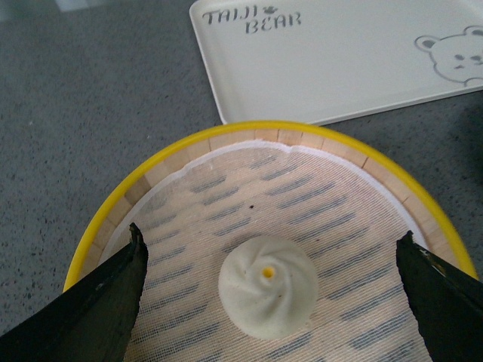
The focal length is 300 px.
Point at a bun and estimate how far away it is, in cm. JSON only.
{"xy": [268, 285], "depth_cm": 15.8}
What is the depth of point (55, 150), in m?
0.299
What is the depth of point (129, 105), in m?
0.329
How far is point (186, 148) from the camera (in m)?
0.212
